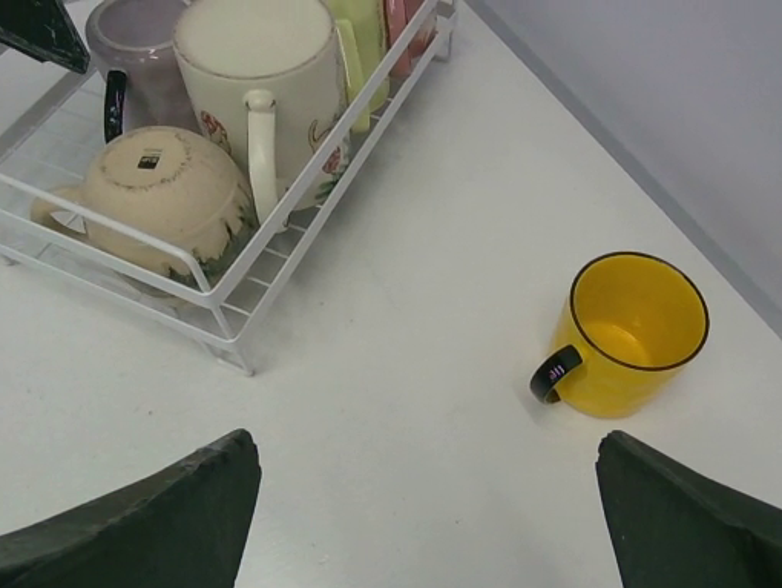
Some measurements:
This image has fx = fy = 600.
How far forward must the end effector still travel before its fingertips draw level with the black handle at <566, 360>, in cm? The axial distance from the jaws to the black handle at <566, 360> is 15.7 centimeters.
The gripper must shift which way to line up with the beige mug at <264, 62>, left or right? Measured against the claw, the beige mug at <264, 62> lies left.
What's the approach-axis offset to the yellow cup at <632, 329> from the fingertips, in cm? Along where the gripper points, the separation between its tips and the yellow cup at <632, 329> is 22.7 centimeters.
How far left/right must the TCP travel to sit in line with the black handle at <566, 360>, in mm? The sideways correction needed to align the end effector with the black handle at <566, 360> is 82 millimeters right.
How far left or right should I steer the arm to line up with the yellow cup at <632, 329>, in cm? To be in line with the yellow cup at <632, 329>, the fingertips should slide 14.9 centimeters right.
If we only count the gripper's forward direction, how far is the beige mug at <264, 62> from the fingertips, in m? The fingertips would draw level with the beige mug at <264, 62> after a forward move of 0.289 meters.
